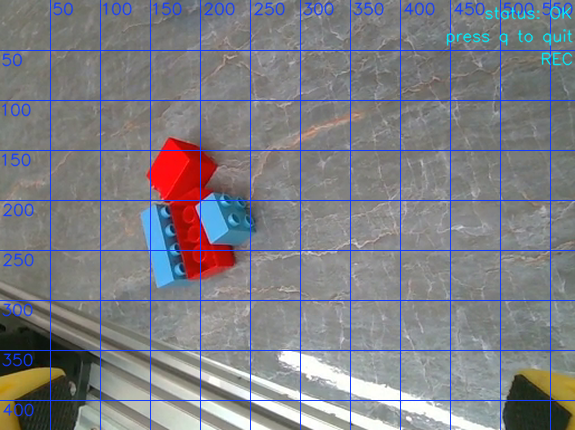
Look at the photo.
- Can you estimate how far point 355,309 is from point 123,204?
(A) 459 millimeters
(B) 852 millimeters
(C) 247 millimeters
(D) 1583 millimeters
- C
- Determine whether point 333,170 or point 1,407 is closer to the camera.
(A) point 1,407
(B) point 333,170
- A
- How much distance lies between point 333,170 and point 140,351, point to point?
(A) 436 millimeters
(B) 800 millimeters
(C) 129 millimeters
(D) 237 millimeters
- D
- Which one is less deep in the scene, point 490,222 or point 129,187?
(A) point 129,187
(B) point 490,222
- B
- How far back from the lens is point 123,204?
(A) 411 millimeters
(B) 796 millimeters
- A
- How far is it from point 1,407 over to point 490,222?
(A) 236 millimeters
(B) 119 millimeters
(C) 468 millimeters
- A
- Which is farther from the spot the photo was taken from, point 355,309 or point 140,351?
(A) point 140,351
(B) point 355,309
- A
